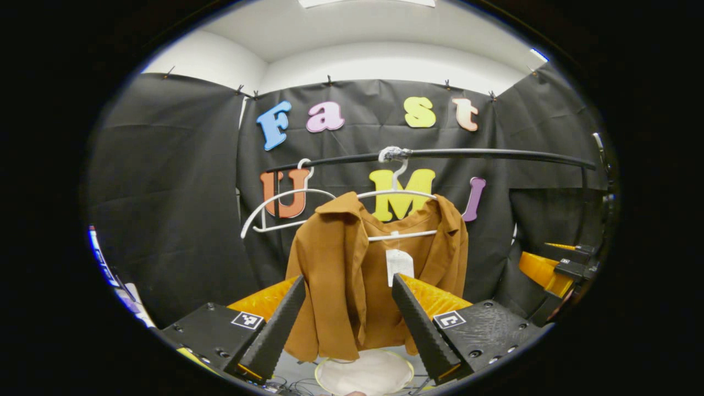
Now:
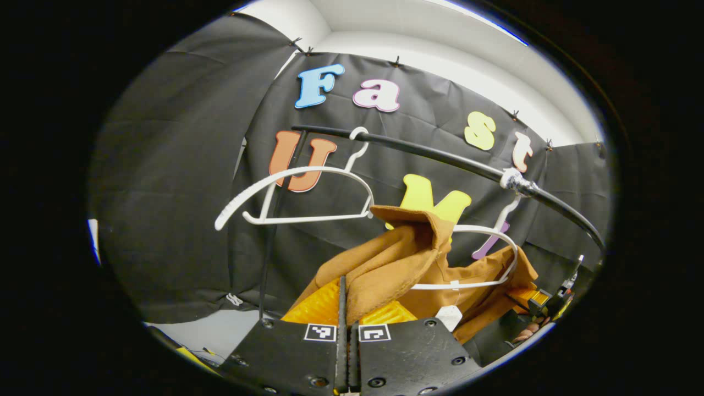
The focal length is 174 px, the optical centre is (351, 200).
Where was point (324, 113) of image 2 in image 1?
[289, 147]
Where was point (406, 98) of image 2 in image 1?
[347, 111]
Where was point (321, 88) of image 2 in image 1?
[279, 127]
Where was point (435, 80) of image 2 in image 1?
[365, 84]
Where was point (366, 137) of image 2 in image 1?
[309, 164]
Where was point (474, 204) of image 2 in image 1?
[439, 175]
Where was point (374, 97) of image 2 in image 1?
[322, 120]
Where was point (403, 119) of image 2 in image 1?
[352, 129]
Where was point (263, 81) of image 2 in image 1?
[230, 135]
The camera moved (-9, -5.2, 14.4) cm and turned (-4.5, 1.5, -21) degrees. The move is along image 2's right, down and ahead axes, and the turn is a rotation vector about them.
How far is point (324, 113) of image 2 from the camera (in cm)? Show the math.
Match in image 1: (289, 147)
Lens distortion: too large to triangulate
Depth ~ 70.1 cm
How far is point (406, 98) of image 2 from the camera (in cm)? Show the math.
Match in image 1: (347, 111)
Lens distortion: too large to triangulate
Depth ~ 64.8 cm
